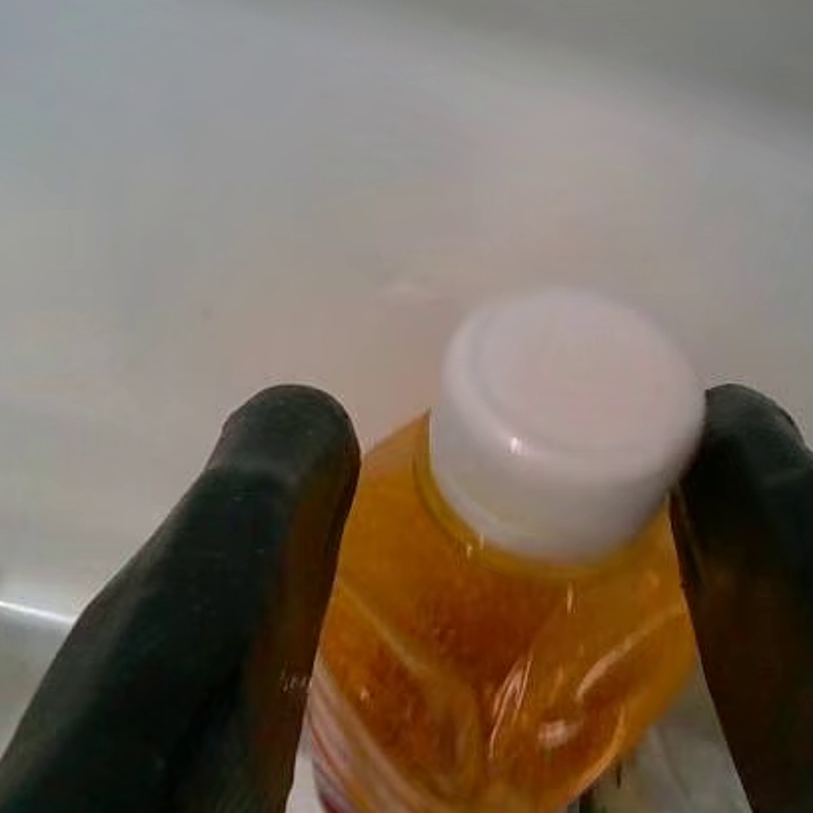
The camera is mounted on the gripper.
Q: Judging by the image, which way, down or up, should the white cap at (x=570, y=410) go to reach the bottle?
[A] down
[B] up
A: [A] down
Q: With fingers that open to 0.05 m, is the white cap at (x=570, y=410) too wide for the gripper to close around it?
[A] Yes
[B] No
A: [B] No
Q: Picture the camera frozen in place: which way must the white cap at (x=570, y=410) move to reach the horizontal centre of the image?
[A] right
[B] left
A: [B] left
